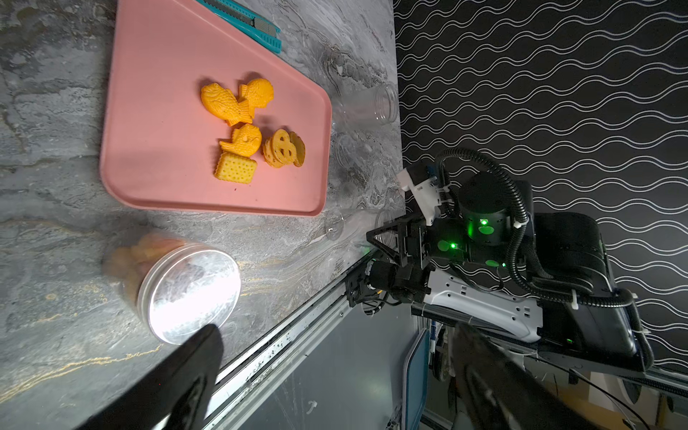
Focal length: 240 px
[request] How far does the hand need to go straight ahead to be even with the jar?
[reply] 6.2 cm.
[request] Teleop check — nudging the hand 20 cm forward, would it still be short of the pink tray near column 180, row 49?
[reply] Yes.
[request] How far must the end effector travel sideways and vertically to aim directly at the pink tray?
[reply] Left by 17.3 cm, up by 11.0 cm.
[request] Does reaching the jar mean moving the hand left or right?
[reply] Left.
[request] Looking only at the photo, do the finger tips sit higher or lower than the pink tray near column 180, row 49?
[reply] Lower.
